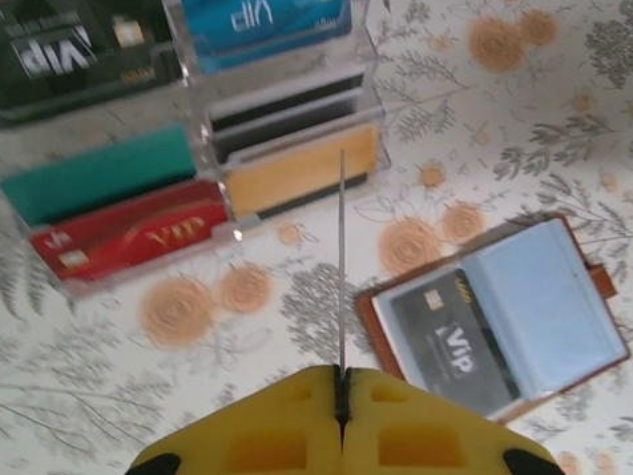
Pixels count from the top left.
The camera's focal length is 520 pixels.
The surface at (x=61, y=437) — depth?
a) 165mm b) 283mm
b
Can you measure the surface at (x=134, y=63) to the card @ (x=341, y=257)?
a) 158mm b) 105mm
a
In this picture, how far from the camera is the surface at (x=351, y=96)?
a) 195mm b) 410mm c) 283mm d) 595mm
c
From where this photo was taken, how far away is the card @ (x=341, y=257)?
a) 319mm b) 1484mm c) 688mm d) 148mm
a
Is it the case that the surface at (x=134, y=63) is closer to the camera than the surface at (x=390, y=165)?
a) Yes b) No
a
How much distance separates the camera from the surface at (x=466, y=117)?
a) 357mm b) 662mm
a
